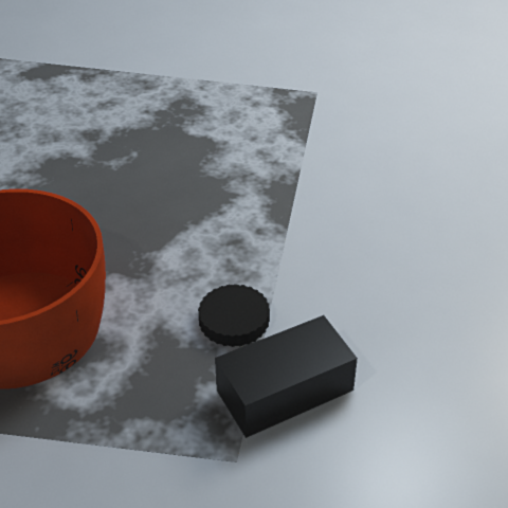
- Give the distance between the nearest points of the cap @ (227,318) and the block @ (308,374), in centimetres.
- 2.8 cm
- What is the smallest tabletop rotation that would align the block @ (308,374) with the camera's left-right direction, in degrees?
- 27 degrees
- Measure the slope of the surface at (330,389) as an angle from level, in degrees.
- 90 degrees
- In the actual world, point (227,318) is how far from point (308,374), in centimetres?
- 9.6 cm
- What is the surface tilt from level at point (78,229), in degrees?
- 86 degrees
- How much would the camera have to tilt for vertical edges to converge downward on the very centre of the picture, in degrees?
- 47 degrees
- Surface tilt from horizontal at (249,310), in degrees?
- 0 degrees
